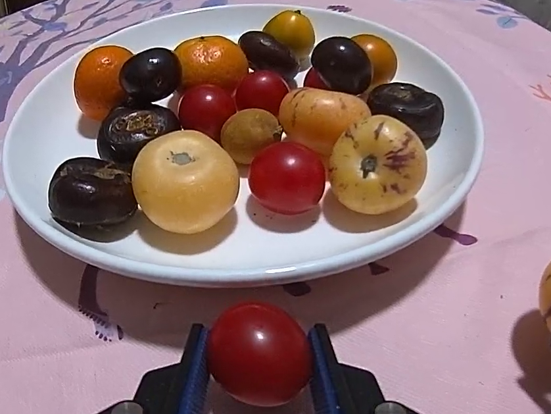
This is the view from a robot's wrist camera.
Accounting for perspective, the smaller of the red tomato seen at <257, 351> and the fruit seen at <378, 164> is the red tomato.
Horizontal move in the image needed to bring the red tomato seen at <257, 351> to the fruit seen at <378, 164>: right.
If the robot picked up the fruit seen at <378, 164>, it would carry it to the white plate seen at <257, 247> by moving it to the left in the frame.
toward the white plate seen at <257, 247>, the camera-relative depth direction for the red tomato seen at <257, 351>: farther
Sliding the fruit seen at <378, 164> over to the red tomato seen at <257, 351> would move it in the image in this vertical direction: down.
